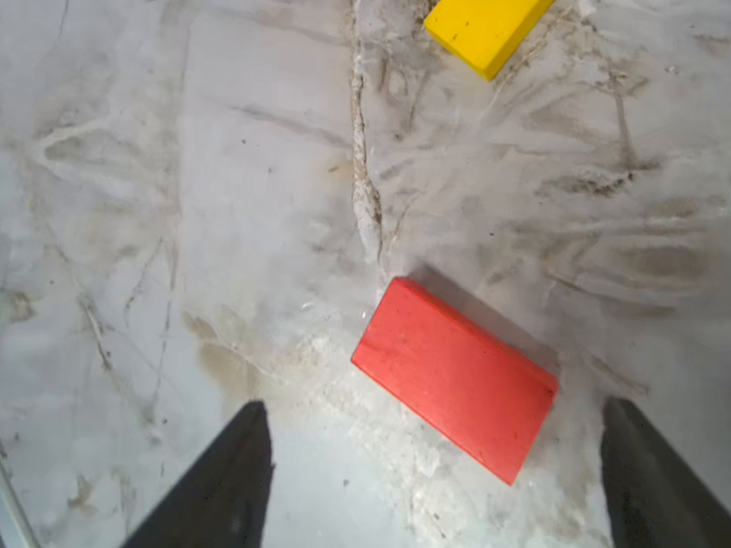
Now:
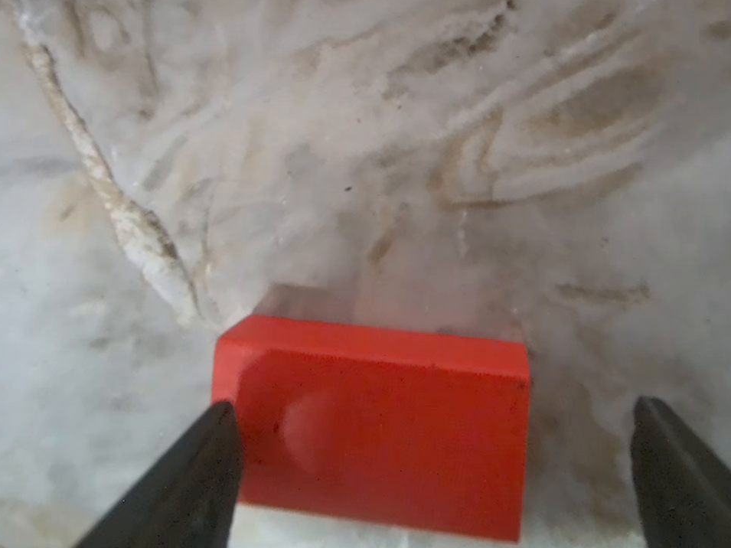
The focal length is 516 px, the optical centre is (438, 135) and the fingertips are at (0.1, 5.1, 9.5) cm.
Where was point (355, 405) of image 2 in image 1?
[447, 356]
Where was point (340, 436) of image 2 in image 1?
[431, 368]
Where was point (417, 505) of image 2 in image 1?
[459, 429]
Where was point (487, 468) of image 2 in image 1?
[510, 431]
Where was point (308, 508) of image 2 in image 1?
[396, 394]
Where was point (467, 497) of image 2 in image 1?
[490, 442]
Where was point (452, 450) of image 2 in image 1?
[496, 407]
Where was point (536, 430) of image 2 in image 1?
[545, 436]
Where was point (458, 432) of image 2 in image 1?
[504, 399]
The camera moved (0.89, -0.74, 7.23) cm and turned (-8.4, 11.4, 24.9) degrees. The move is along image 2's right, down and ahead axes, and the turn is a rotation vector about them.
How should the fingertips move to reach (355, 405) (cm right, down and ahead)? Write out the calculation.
Match in image 1: (447, 356)
Lens distortion: small
Without the rotation = (447, 356) rotated by (8.4, -11.4, -24.9) degrees = (421, 272)
Parallax in y = 272 − 405 = -133 px
Pixels from centre = 272 − 135 = 137 px
Depth = (focal length × move down − pixels from centre × move ahead) ÷ parallax = (516 × (-0.74) − 137 × 7.23) ÷ (-133) = (-381.84 − 990.51) ÷ (-133) = -1372.35 ÷ (-133) = 10.3 cm
Right of the camera ≈ -1.7 cm
Down from the camera ≈ 5.0 cm
From the fingertips = (right, down, depth) − fingertips = (-1.7, 5.0, 10.3) − (0.1, 5.1, 9.5) = (-1.8, -0.1, 0.8) cm
Between the fingers? maybe
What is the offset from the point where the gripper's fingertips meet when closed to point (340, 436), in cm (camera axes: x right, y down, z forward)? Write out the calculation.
Match in image 1: (431, 368)
Lens distortion: small
Without the rotation = (431, 368) rotated by (8.4, -11.4, -24.9) degrees = (412, 289)
Parallax in y = 289 − 436 = -147 px
Pixels from centre = 289 − 135 = 154 px
Depth = (focal length × move down − pixels from centre × move ahead) ÷ parallax = (516 × (-0.74) − 154 × 7.23) ÷ (-147) = (-381.84 − 1113.42) ÷ (-147) = -1495.26 ÷ (-147) = 10.2 cm
Right of the camera ≈ -1.9 cm
Down from the camera ≈ 5.6 cm
From the fingertips = (right, down, depth) − fingertips = (-1.9, 5.6, 10.2) − (0.1, 5.1, 9.5) = (-2.0, 0.5, 0.7) cm
Between the fingers? yes
